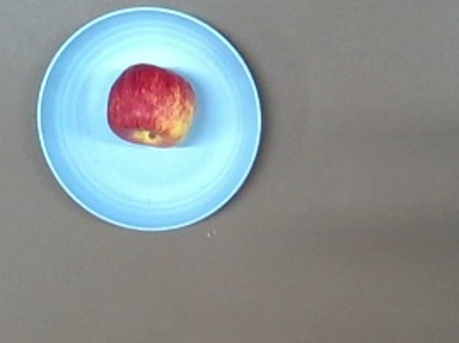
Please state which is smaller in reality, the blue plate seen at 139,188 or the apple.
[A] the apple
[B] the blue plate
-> A
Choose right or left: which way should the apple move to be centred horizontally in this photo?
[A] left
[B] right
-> B
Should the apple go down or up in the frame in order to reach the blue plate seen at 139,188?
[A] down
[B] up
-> A
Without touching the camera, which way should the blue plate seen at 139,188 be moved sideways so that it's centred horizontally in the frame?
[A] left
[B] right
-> B
